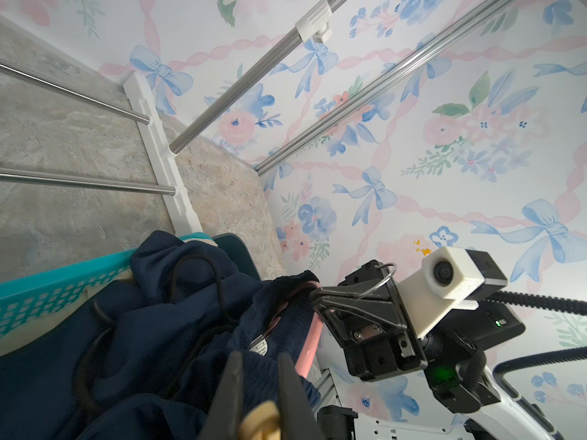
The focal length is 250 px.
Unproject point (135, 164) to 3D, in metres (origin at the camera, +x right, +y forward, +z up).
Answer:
(-0.312, 0.455, 0.102)

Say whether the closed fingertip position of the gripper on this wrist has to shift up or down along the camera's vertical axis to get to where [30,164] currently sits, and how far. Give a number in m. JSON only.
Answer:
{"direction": "up", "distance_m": 0.122}

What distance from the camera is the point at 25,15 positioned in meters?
0.37

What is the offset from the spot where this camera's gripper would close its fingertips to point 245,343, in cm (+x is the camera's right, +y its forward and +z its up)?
(-3.3, 11.9, -5.1)

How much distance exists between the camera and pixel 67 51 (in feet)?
1.39

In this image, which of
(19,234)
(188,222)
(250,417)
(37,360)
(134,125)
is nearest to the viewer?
(250,417)

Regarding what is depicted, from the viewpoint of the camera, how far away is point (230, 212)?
683 millimetres

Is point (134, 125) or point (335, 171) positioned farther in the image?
point (335, 171)

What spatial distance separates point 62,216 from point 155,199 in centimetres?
16.7

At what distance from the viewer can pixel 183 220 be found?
1.521 feet

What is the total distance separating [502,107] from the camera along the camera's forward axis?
0.72 meters

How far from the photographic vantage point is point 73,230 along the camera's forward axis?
12.24 inches

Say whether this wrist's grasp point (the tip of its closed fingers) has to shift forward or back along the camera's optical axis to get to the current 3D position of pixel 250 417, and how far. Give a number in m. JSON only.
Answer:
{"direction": "back", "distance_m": 0.031}

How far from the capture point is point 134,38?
47.1 cm

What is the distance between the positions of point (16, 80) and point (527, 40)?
111.5cm

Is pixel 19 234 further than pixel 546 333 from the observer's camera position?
No

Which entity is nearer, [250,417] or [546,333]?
[250,417]

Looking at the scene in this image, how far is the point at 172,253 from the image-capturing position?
0.29 metres

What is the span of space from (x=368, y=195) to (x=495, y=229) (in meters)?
0.32

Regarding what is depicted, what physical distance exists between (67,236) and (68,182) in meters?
0.07

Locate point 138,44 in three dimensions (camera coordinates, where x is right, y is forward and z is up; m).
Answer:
(-0.322, 0.481, 0.340)

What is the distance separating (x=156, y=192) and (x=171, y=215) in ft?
0.17

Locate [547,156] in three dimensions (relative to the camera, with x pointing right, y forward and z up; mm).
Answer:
(606, 668, 144)

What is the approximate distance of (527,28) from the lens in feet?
2.38

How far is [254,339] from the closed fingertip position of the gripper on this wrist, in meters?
0.14

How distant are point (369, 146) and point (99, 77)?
757mm

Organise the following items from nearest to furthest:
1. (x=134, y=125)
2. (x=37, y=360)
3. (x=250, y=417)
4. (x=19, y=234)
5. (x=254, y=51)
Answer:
(x=250, y=417), (x=37, y=360), (x=19, y=234), (x=134, y=125), (x=254, y=51)
